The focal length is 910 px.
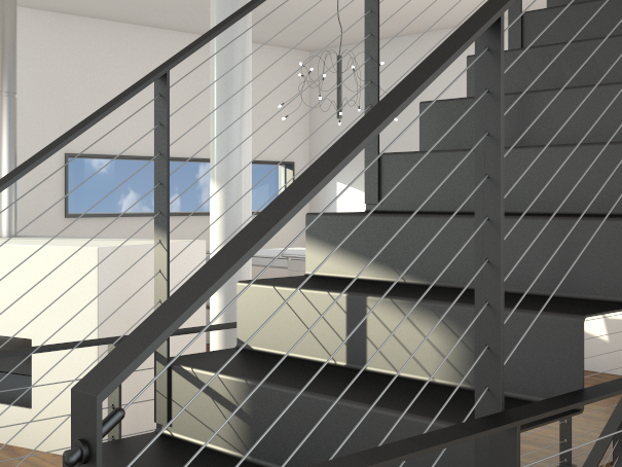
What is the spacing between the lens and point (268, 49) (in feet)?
22.5

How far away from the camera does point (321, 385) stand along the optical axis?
1.83 metres

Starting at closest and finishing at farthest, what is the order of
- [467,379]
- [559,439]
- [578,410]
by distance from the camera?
[578,410], [467,379], [559,439]

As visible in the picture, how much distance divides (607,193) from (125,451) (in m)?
1.21

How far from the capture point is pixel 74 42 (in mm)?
5666

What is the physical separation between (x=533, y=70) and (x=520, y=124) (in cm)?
33

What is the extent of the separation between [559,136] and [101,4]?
3647 millimetres

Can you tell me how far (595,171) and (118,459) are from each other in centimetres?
124

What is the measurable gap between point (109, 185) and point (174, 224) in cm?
55

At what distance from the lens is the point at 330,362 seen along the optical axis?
80.8 inches

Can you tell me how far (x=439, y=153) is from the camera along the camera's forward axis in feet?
7.96

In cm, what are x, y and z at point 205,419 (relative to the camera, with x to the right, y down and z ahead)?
(-23, 40, 198)

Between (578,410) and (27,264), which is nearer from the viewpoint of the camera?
(578,410)

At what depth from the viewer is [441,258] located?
2134 mm

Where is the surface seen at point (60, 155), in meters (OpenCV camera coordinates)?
(-1.57, -0.49, 5.62)

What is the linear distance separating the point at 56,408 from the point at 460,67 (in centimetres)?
373

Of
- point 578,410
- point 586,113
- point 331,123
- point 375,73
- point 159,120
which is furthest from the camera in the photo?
point 331,123

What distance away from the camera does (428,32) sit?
637cm

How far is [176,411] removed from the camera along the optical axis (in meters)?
2.05

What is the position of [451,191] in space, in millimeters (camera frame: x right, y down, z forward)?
(367, -109, 2404)

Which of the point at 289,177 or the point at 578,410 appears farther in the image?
the point at 289,177

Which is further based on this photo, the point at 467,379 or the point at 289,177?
the point at 289,177

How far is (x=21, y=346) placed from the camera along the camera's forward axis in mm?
3762
